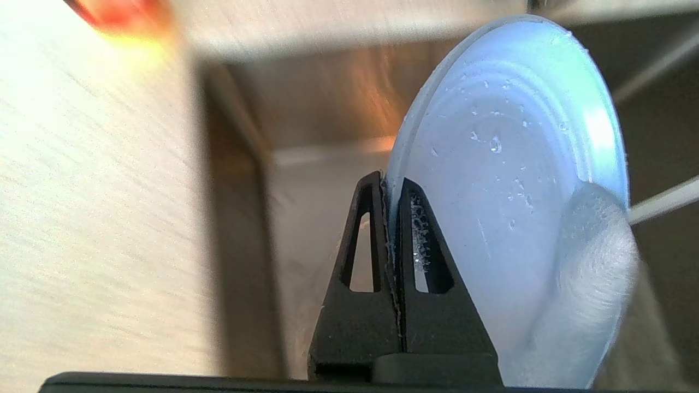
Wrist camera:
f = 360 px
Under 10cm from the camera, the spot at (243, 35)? No.
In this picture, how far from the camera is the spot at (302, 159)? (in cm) 44.1cm from the camera.
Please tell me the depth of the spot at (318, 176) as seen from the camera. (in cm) 44.0cm from the camera.
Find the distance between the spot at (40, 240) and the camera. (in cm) The depth is 21.7cm.
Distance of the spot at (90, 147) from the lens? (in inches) Close to 9.1in.
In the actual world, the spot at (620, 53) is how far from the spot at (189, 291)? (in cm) ~44.4cm
